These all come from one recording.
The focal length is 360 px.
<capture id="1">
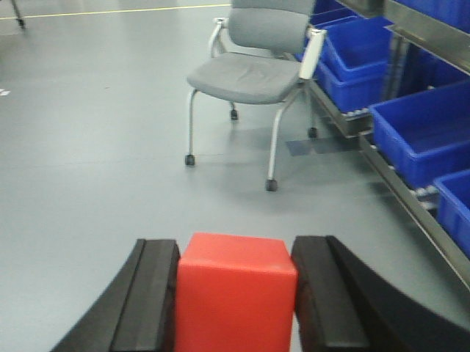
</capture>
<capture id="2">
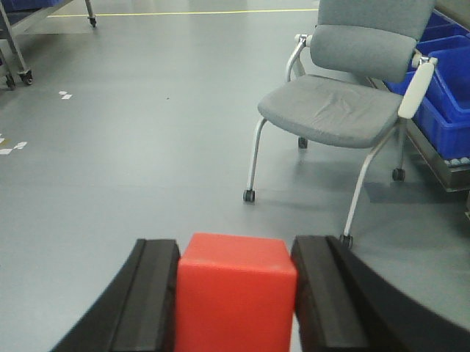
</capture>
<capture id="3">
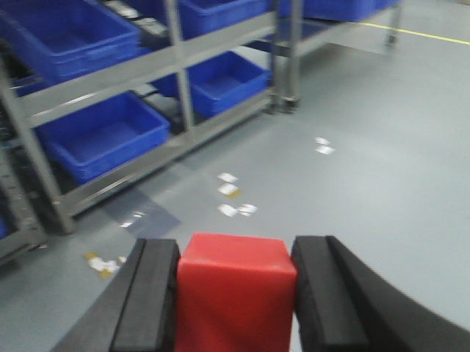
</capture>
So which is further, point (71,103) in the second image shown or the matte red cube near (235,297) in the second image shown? Point (71,103) in the second image shown.
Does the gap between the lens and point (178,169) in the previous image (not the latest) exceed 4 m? No.
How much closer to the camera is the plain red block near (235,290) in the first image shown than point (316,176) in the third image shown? 1.53 m.
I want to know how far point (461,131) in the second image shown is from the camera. 1.25 m.
